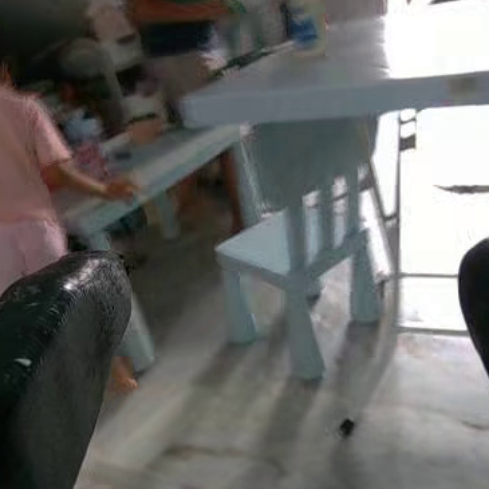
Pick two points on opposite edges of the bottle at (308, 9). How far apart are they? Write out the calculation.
Physical span ≈ 5.8 cm
Opposite edges: (288, 9), (324, 10)
Span in pixels = sqrt((324 - 288)^2 + (10 - 9)^2) = 36 px
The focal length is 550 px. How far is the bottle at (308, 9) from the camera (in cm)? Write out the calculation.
Distance from the camera = focal length * physical span / span in pixels = 550 * 5.8 / 36 = 88.6 cm
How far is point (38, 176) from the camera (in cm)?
117.1
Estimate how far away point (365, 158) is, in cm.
116.3
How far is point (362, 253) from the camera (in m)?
1.338
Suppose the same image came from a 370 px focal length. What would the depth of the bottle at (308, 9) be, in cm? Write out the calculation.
Distance from the camera = focal length * physical span / span in pixels = 370 * 5.8 / 36 = 59.6 cm
